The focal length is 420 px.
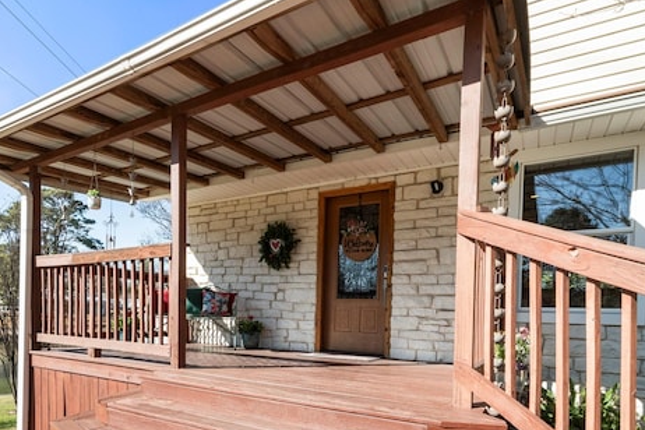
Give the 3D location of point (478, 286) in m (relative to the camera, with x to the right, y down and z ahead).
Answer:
(0.75, 0.36, 2.15)

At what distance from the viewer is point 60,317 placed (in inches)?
149

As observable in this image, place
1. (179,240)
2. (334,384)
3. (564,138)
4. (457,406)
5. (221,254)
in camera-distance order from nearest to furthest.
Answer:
(457,406)
(334,384)
(179,240)
(564,138)
(221,254)

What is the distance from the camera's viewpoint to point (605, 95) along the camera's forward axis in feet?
11.2

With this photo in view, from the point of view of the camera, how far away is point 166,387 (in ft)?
8.44

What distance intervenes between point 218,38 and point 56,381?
345 centimetres

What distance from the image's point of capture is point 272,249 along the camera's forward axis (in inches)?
202

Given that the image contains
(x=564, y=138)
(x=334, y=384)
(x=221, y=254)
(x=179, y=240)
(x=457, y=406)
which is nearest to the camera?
(x=457, y=406)

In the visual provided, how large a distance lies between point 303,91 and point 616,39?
2561 millimetres

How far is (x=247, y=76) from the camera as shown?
2899mm

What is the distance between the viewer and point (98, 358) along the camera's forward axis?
3428 mm

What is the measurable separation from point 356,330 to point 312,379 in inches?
81.8

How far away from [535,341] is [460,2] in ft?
5.39

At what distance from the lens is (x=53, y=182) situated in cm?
485

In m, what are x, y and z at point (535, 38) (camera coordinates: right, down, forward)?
(1.87, -1.57, 4.10)

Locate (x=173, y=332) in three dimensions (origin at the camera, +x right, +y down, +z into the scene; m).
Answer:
(-1.08, 0.85, 2.92)

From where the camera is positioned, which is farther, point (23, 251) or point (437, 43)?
point (23, 251)

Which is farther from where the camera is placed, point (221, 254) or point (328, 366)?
point (221, 254)

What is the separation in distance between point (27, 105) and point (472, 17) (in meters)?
3.14

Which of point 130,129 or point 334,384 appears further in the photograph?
point 130,129

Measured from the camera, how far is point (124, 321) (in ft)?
10.8

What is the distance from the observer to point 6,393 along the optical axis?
8.90 meters

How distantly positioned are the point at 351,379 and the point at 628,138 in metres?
2.98
